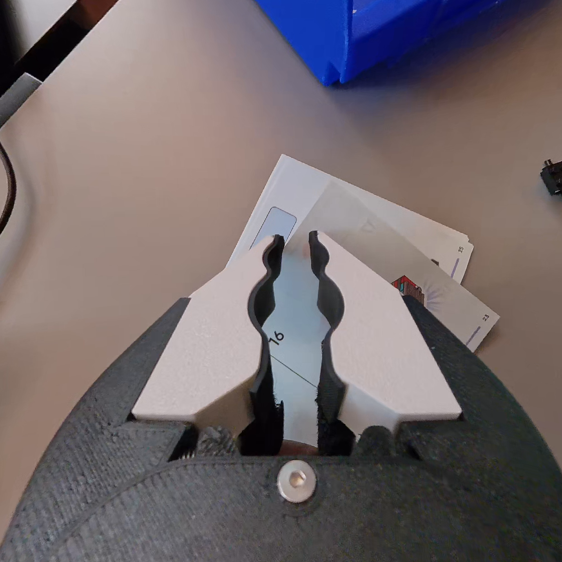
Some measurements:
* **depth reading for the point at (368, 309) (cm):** 9
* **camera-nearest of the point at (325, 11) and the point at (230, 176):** point at (325, 11)
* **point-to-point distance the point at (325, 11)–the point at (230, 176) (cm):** 10
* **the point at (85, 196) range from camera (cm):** 19
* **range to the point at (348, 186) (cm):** 19
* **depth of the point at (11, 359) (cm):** 18
